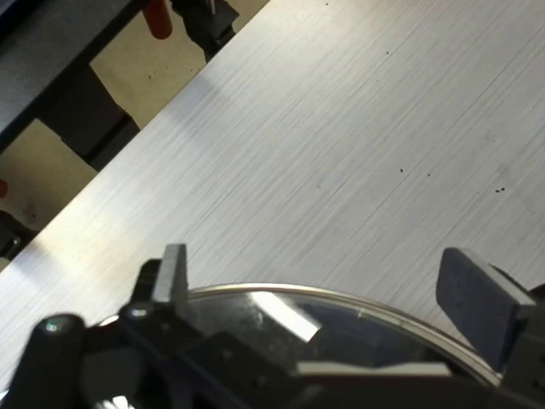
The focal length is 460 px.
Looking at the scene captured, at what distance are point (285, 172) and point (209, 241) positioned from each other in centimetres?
6.3

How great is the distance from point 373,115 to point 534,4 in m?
0.127

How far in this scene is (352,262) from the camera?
282 millimetres

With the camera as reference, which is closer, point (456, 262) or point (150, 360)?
point (150, 360)

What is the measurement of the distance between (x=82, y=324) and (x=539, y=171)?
285mm

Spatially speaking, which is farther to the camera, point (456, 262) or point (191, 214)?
point (191, 214)

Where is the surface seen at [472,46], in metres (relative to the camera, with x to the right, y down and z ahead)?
(0.125, -0.100, 0.308)

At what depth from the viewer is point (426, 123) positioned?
298mm

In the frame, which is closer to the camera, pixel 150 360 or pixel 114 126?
pixel 150 360

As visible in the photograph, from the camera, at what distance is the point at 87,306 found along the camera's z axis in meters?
0.266

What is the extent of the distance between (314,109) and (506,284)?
0.181 metres

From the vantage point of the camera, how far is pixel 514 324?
0.416 ft

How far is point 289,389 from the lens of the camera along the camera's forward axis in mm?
85

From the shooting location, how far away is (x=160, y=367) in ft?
0.323

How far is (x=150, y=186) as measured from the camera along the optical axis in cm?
27.9

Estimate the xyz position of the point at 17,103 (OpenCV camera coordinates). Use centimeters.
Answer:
(-13.7, -5.5, 23.7)

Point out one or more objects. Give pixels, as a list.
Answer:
- lid [356, 336]

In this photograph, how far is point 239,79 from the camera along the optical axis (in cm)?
29.3
